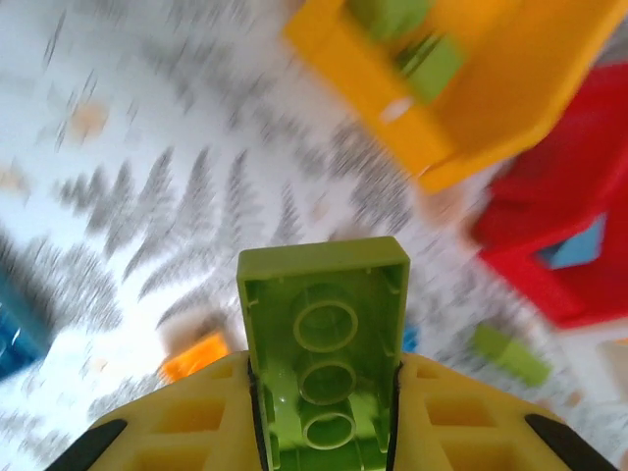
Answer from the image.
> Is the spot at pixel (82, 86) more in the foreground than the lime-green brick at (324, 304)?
No
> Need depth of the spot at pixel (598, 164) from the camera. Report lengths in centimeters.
21.7cm, roughly.
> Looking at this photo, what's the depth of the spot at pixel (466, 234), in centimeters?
Close to 28.2cm.
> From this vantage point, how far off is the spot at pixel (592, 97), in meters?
I'd say 0.254m.
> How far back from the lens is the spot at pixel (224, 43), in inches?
7.5in from the camera.
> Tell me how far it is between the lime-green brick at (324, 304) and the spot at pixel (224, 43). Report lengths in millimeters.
I get 165mm.
